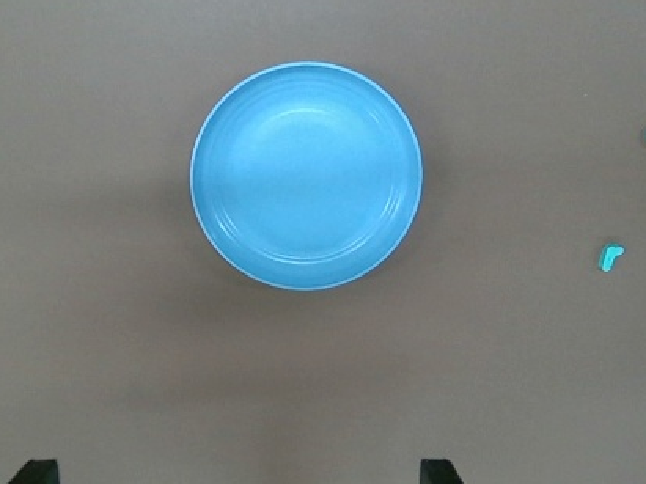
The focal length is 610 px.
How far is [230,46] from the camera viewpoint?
0.50 m

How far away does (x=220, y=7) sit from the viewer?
493mm

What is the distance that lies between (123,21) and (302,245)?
245mm

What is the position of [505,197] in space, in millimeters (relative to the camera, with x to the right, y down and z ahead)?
(164, -41, 565)

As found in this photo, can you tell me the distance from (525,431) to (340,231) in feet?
0.97

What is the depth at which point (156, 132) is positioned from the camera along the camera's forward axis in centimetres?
51.8

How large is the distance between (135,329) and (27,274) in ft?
0.37

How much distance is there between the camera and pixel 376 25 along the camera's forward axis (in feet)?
1.67

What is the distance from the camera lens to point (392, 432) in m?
0.63

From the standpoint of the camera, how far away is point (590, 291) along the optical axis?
1.974 ft

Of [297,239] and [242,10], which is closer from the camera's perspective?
[242,10]

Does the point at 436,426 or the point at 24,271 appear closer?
the point at 24,271

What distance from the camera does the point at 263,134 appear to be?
52.4 centimetres

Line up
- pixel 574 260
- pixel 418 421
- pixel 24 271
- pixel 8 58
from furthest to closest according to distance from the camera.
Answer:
pixel 418 421 > pixel 574 260 > pixel 24 271 > pixel 8 58

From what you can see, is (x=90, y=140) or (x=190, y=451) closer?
(x=90, y=140)

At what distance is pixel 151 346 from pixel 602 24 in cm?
49.3

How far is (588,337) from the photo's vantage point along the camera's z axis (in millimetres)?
618

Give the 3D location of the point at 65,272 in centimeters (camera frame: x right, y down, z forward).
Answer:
(-23.9, 2.9, 54.9)

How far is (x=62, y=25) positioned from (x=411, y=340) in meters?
0.42

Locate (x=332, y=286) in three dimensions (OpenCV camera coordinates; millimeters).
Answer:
(8, 42, 576)

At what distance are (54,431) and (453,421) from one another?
408 millimetres

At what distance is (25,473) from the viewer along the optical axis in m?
0.14

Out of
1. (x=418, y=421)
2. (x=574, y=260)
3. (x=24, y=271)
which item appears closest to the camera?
(x=24, y=271)
